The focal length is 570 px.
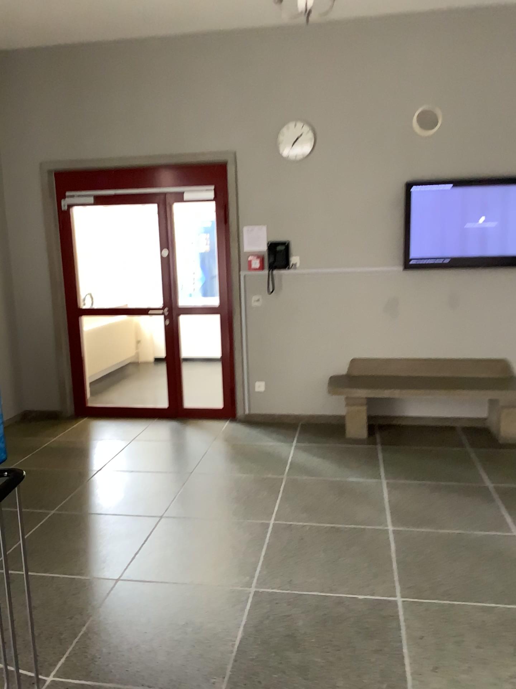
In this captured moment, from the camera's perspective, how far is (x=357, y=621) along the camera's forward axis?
97.7 inches

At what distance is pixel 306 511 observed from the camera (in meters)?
3.54

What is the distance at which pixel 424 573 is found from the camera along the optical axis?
2822 mm

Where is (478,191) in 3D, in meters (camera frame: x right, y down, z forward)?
(1.83, -1.21, 4.74)

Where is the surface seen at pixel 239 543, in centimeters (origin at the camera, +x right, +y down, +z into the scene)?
(-10, 114, 317)

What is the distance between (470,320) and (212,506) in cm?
281

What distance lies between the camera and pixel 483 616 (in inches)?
98.1

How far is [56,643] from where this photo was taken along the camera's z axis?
2406 mm

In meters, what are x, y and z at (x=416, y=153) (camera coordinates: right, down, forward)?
(1.37, -1.58, 4.93)

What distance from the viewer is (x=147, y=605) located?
264cm

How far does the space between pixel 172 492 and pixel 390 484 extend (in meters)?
1.48

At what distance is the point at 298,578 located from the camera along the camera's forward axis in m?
2.81

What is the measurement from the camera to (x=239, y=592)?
2719 mm

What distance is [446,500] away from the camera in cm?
361

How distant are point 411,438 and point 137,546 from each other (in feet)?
8.24

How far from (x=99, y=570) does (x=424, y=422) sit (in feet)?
10.0

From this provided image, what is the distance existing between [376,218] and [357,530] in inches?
109

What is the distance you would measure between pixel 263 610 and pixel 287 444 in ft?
7.46
